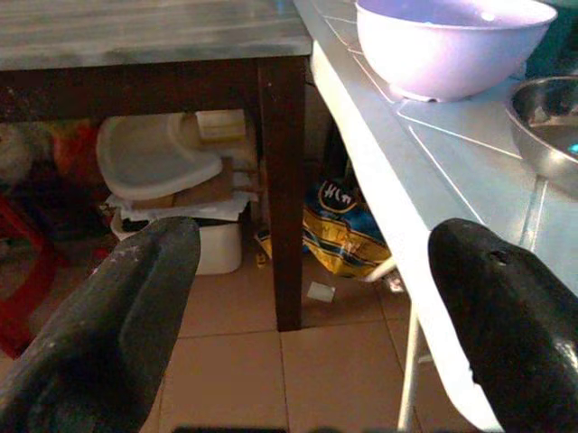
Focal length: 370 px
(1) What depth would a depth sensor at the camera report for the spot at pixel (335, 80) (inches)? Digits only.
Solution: 13.9
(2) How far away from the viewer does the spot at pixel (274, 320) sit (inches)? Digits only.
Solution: 36.2
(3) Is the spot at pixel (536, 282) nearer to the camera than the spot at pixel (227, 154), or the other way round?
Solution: spot at pixel (536, 282)
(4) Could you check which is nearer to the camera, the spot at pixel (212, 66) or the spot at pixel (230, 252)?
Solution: spot at pixel (212, 66)
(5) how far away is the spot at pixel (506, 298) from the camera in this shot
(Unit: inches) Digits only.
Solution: 2.7
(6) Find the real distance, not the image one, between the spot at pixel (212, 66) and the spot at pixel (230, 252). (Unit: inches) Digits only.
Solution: 23.5
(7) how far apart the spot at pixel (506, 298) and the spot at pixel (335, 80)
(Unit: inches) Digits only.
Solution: 12.5
